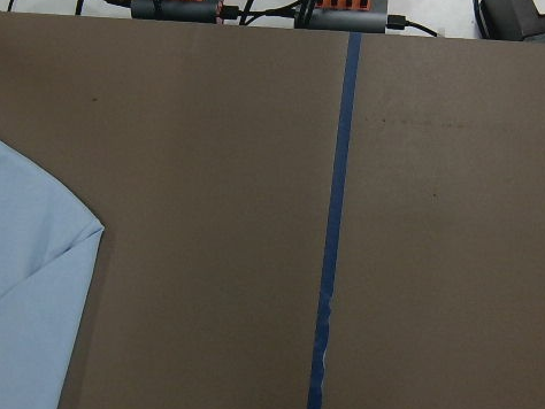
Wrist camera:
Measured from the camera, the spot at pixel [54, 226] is forty-four centimetres away.
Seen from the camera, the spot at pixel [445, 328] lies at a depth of thirty-nine centimetres.
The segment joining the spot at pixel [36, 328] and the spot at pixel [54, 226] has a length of eight centimetres.
